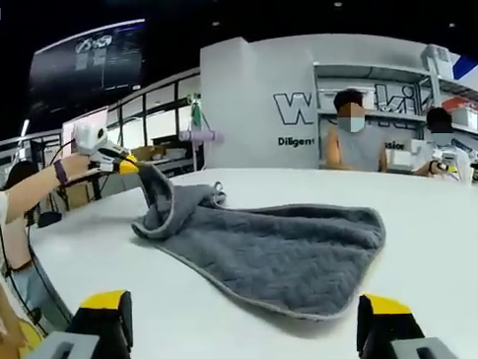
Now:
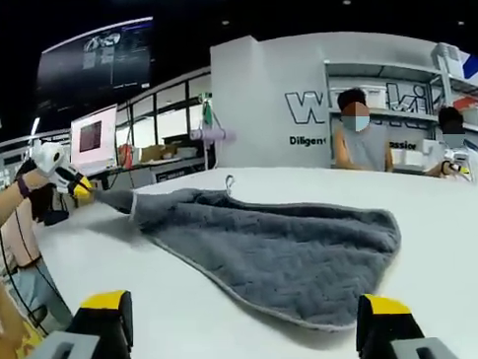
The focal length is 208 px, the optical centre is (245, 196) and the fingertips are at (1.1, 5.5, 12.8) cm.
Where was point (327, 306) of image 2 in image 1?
[313, 299]
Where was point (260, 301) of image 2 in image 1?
[250, 294]
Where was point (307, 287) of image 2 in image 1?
[295, 282]
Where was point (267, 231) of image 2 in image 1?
[257, 229]
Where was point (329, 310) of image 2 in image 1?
[315, 302]
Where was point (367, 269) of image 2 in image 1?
[352, 265]
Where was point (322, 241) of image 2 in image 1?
[310, 239]
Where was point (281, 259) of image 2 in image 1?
[269, 256]
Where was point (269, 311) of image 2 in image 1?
[259, 303]
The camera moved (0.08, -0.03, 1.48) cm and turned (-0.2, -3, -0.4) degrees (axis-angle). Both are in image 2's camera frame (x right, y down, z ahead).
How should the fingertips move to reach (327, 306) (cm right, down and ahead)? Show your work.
Match in image 1: (313, 299)
Lens distortion: too large to triangulate
Depth ≈ 16.6 cm
Right of the camera ≈ 7.8 cm
Down from the camera ≈ 10.4 cm
From the fingertips = (right, down, depth) - fingertips = (7.8, 10.4, 16.6) - (1.1, 5.5, 12.8) = (6.7, 4.9, 3.8) cm
Between the fingers? no
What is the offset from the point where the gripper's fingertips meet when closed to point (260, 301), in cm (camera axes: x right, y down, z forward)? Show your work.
Match in image 1: (250, 294)
Lens distortion: too large to triangulate
Depth ≈ 18.8 cm
Right of the camera ≈ 1.5 cm
Down from the camera ≈ 10.4 cm
From the fingertips = (right, down, depth) - fingertips = (1.5, 10.4, 18.8) - (1.1, 5.5, 12.8) = (0.4, 4.9, 6.0) cm
Between the fingers? no
